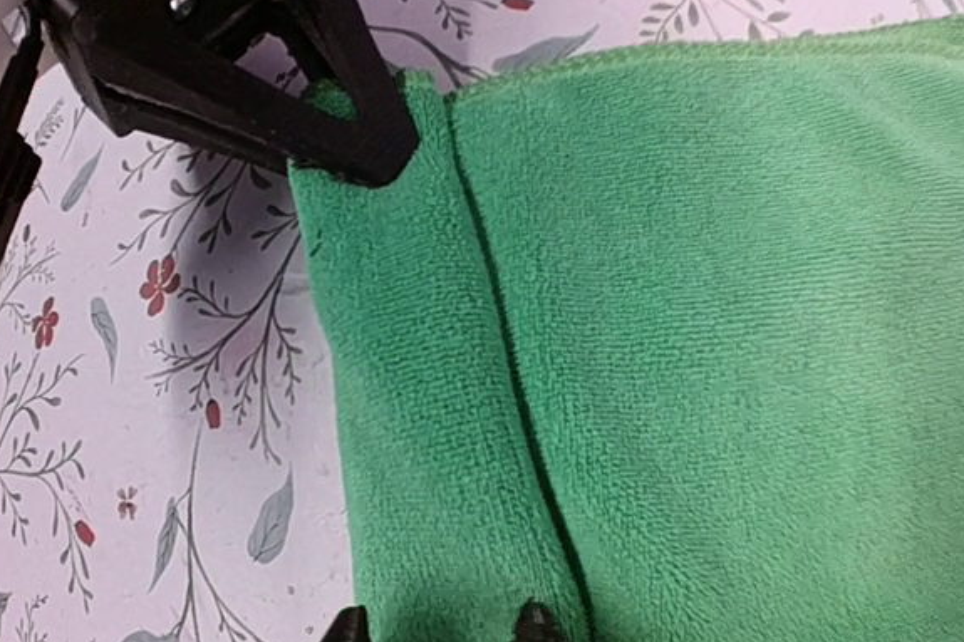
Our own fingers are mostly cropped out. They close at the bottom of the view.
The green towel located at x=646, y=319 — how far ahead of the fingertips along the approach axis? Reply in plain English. The green towel located at x=646, y=319: 3.7 cm.
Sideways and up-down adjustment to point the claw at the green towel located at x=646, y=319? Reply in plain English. About 4.1 cm right and 4.4 cm up.
